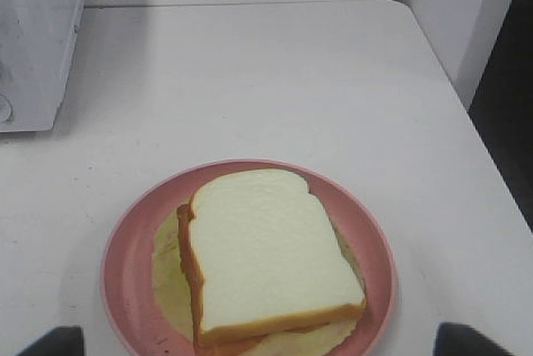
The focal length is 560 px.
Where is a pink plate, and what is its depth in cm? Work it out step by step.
Location: (149, 337)
Opposite edges: (102, 281), (395, 281)
Span in the image = 395 - 102 = 293 px
Actual span ≈ 20.4 cm
Distance = focal length × actual span / span in the image = 560 × 20.4 / 293 = 39.0 cm
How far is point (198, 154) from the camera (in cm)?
51.4
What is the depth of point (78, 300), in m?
0.411
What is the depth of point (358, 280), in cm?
36.5
